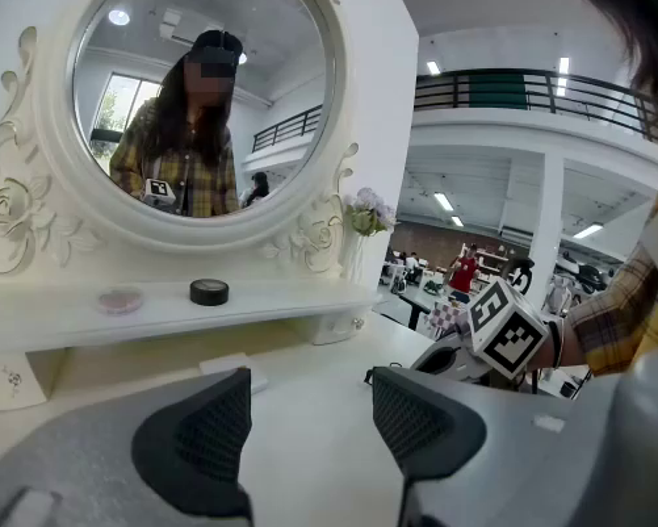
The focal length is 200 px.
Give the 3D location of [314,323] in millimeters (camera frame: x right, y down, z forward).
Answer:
(-25, 107, 339)

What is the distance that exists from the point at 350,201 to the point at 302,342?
333 millimetres

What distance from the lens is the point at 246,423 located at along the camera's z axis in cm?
7.1

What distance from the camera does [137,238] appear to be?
0.180m

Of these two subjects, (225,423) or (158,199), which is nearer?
(225,423)

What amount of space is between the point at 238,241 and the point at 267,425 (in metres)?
0.252

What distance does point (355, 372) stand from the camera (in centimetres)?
28.8

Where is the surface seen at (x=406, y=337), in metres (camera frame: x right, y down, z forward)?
(0.193, 0.179, 0.455)

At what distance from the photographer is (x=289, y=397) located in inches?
8.27

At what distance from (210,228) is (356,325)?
12.43 inches

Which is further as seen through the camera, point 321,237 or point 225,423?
point 321,237

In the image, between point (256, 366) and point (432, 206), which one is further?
point (432, 206)

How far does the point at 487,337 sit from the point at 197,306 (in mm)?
312

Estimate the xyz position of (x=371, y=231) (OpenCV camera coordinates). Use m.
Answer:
(0.110, -0.083, 0.512)

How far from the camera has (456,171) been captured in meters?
2.990

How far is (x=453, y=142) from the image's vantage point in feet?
6.670

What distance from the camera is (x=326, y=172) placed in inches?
14.91

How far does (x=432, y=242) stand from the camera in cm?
493.8

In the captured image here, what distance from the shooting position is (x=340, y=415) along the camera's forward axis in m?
0.199

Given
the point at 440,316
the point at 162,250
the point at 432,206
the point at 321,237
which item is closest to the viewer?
the point at 162,250

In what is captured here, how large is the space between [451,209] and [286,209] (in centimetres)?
484.7

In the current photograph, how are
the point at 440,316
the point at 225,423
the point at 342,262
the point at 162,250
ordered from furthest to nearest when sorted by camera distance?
the point at 440,316, the point at 342,262, the point at 162,250, the point at 225,423

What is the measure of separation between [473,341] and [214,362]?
31.2cm
